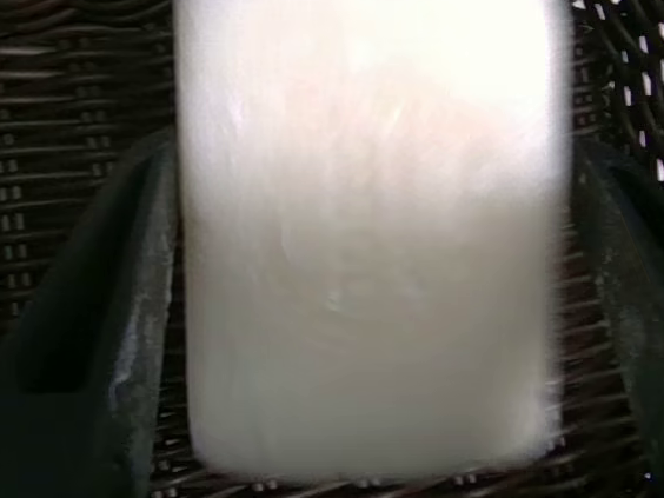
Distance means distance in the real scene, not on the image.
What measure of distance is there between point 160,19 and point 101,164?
0.04 m

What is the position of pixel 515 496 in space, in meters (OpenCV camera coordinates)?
(0.044, 0.059, 0.189)

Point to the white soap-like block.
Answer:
(373, 203)

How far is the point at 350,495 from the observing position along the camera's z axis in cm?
18.3

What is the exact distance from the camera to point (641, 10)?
18.0 cm

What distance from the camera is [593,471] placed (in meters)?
0.19

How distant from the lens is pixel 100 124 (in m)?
0.17

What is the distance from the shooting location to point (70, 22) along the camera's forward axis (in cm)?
17.0

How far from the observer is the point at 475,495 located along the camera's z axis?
18.8 cm

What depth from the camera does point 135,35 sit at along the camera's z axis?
17.4 cm

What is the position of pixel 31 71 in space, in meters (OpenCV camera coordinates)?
(-0.070, -0.041, 0.172)

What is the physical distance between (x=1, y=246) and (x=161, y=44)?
0.193 feet

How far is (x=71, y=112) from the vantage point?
0.568 ft
